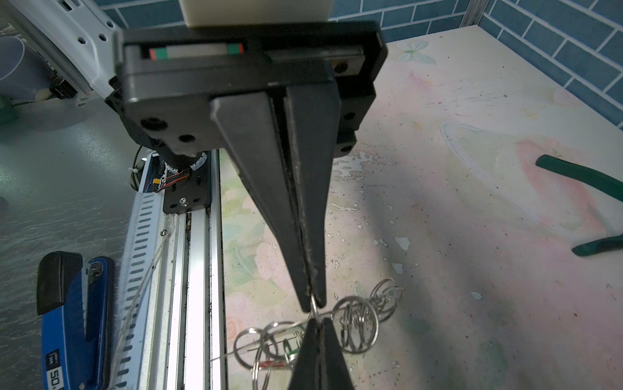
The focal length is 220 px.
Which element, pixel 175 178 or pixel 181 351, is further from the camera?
pixel 175 178

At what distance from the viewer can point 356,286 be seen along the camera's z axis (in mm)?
282

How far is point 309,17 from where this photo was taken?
85mm

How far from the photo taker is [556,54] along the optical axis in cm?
48.2

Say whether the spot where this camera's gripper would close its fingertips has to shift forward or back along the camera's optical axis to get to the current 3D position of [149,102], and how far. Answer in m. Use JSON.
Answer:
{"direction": "back", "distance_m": 0.025}

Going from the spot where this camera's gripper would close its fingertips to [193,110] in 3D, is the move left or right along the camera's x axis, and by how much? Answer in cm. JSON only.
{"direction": "left", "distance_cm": 4.3}

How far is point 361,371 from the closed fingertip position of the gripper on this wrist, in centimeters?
19.4

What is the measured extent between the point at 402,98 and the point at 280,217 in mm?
477

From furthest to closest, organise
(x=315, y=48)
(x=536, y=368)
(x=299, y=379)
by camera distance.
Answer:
(x=536, y=368) → (x=315, y=48) → (x=299, y=379)

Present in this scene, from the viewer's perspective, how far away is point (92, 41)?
226mm

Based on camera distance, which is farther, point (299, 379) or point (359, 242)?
point (359, 242)

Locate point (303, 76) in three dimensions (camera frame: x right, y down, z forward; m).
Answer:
(-0.005, -0.043, 0.079)

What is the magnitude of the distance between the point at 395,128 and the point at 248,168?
1.324ft

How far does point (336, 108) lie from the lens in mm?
82

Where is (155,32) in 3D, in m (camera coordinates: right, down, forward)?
(-0.053, -0.052, 0.072)

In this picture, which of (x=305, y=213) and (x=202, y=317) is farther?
(x=202, y=317)

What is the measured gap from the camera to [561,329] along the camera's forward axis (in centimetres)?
25.0

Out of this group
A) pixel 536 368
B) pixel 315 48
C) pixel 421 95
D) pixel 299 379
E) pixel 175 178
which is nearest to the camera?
pixel 299 379

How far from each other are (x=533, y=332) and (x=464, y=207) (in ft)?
0.518

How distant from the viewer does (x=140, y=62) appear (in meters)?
0.069

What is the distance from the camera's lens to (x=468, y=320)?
10.17 inches

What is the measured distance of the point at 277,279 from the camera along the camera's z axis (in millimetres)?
292

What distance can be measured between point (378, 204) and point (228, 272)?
0.236 m

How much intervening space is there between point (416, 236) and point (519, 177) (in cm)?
20.7

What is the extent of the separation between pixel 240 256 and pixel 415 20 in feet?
2.389

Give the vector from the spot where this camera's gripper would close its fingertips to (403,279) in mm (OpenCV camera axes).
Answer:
(113, 40, 190)

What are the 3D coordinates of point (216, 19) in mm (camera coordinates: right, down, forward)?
(-35, -60, 77)
